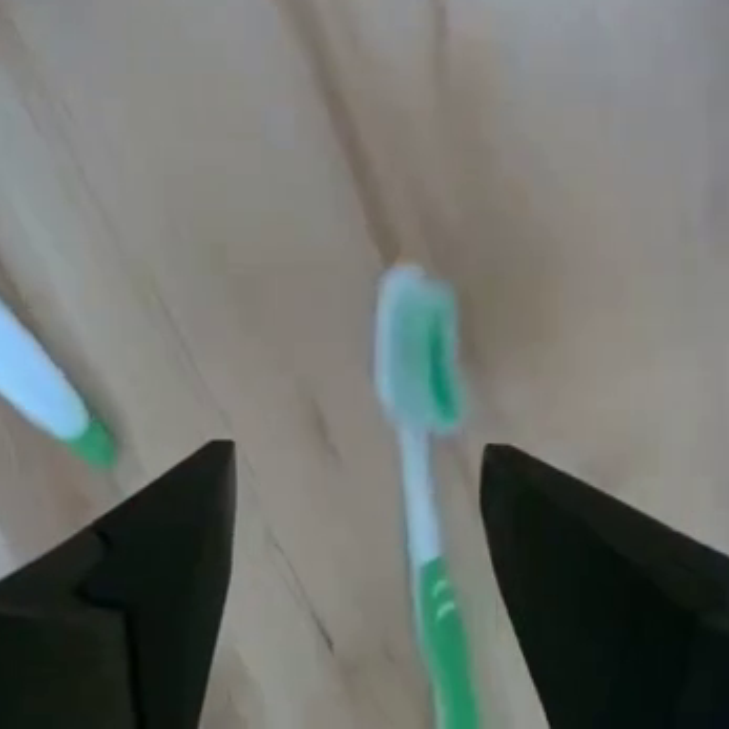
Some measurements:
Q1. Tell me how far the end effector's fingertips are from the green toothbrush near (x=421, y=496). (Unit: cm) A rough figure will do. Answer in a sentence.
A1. Measured from the fingertips, the green toothbrush near (x=421, y=496) is 5 cm away.

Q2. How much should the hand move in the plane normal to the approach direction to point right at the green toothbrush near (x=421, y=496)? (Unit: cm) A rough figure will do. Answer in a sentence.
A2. To center the green toothbrush near (x=421, y=496) on the tool axis, the gripper moves 2 cm right and 3 cm down.

